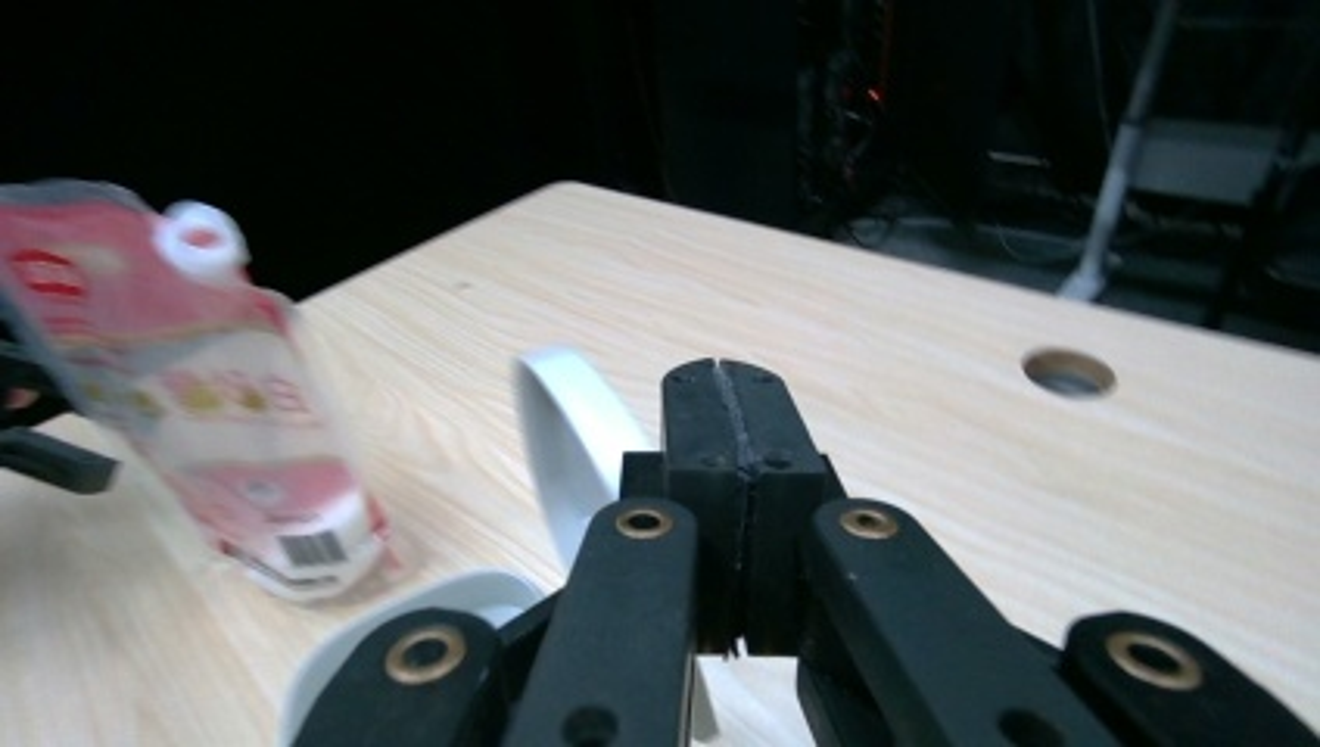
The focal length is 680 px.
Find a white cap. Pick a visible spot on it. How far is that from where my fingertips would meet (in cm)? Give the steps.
Where the fingertips would meet: at (712, 412), depth ≈ 11.2 cm
White cap: at (200, 238), depth ≈ 20.8 cm
Ahead = object depth − fingertip depth = 20.8 − 11.2 = 9.6 cm
Right of the fingertips ≈ -15.1 cm
Down from the fingertips ≈ -4.8 cm
Total distance = √(ahead² + right² + down²) = √(9.6² + (-15.1)² + (-4.8)²) = 18.5 cm
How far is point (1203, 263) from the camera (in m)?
1.536
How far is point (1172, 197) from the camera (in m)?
1.563
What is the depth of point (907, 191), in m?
1.950
